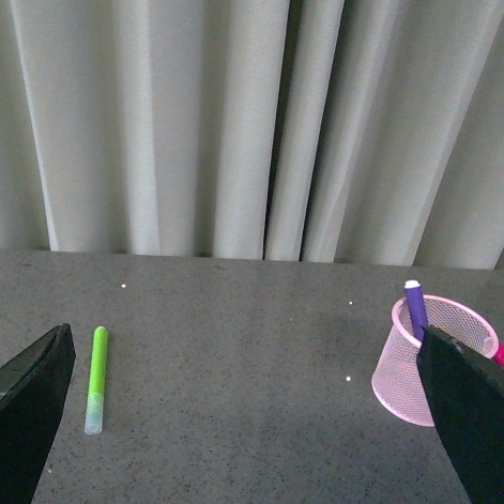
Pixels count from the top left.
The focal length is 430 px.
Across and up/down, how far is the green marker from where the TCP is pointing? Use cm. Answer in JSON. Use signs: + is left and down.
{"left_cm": 11.7, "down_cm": 25.6}
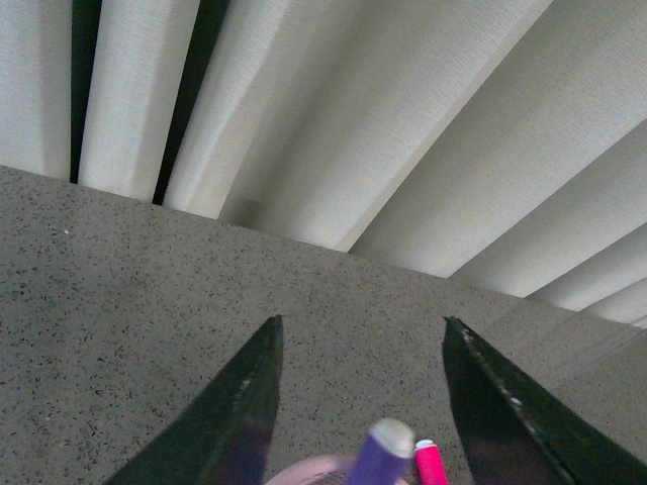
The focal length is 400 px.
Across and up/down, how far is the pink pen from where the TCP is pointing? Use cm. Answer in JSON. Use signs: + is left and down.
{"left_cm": -6.1, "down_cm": 18.2}
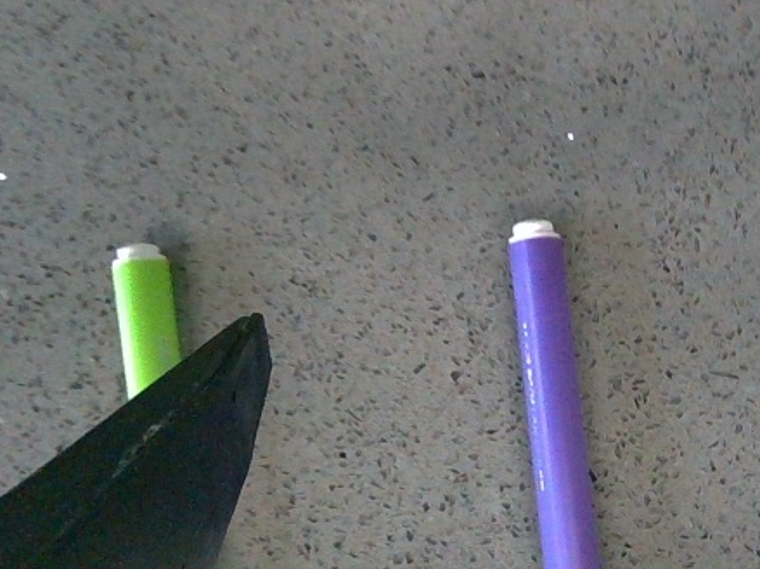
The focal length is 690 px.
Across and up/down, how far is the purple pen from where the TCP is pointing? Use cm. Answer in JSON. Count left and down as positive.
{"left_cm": -1.3, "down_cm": 7.7}
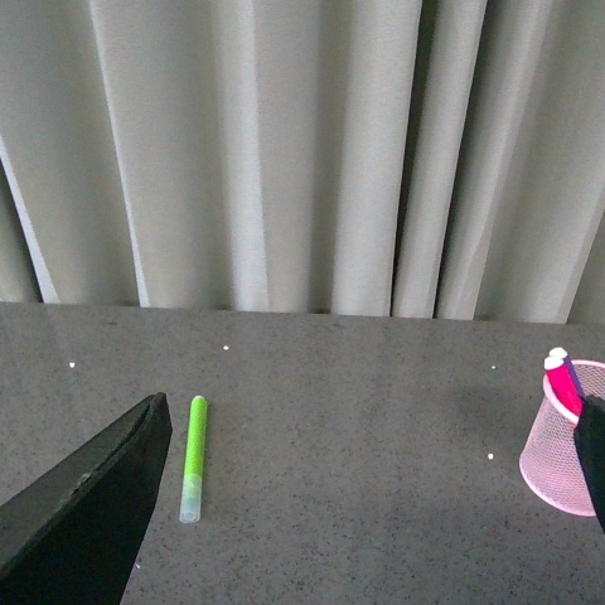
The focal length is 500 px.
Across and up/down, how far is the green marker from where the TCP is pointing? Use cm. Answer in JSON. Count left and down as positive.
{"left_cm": 12.1, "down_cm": 25.6}
